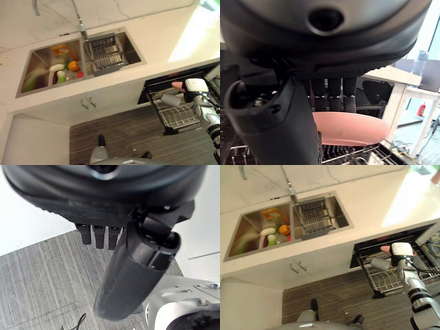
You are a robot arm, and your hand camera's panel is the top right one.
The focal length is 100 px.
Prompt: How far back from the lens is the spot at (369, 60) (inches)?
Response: 2.5in

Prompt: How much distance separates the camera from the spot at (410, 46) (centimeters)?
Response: 6.2cm

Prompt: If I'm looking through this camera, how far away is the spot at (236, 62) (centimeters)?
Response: 19.4cm

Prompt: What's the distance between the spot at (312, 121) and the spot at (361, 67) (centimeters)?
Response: 5.1cm

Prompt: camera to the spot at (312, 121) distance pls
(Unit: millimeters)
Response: 73mm

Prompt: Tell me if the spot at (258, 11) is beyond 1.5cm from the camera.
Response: Yes

